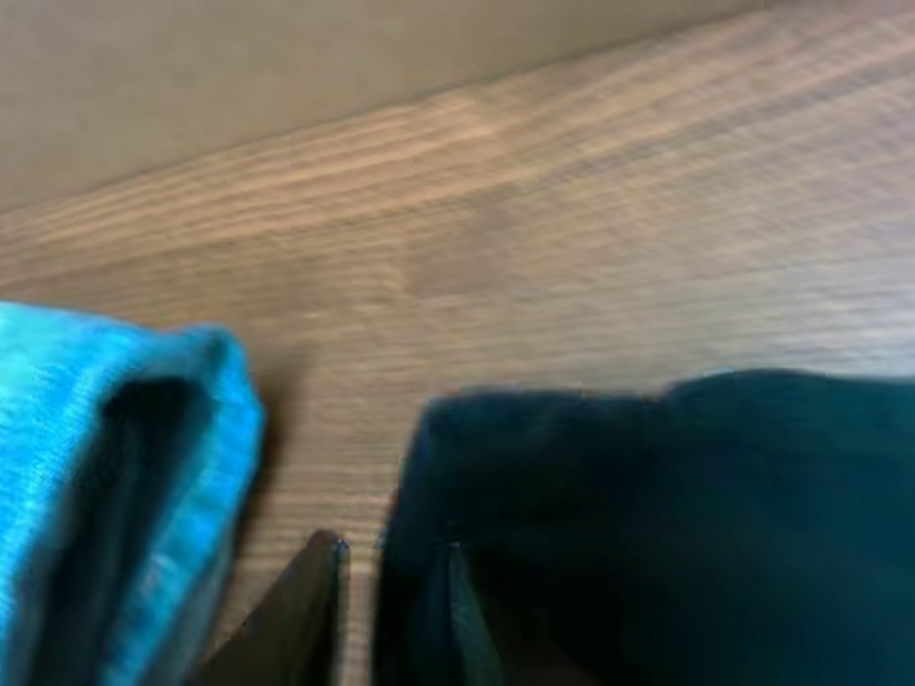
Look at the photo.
Quick check: fingertips to the cloth seen at (27, 437), along the approach axis, how far? Report lengths in centimeters. A rough figure will do.
About 4 centimeters.
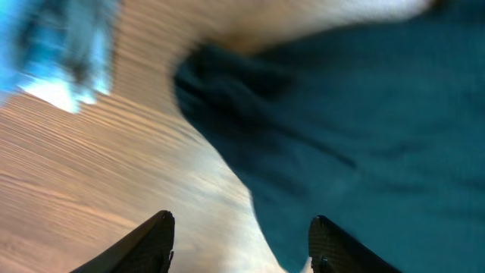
Quick check: fingertips to the fabric seen at (339, 117), along the approach axis, how far? Report lengths in centimeters. A rough figure will do.
About 13 centimeters.
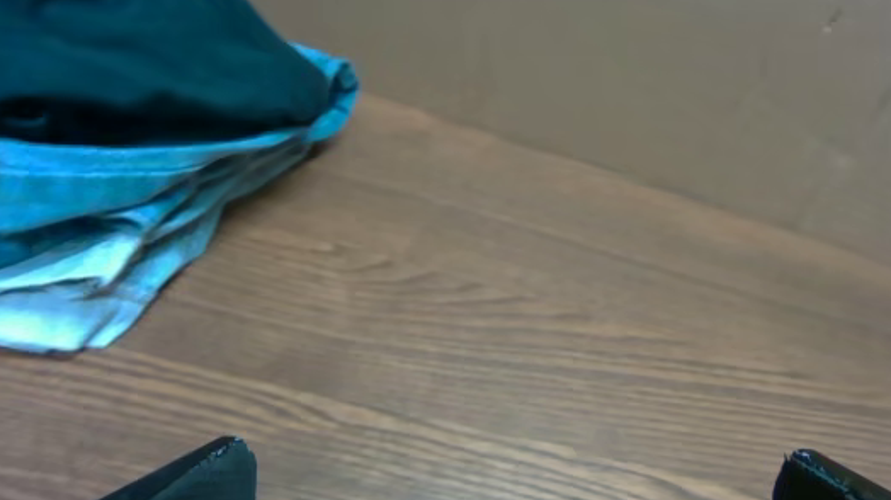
Quick check: fingertips to the cloth seen at (141, 196), along the approach axis, how far? Report lengths in centimeters. A rough figure will do.
About 17 centimeters.
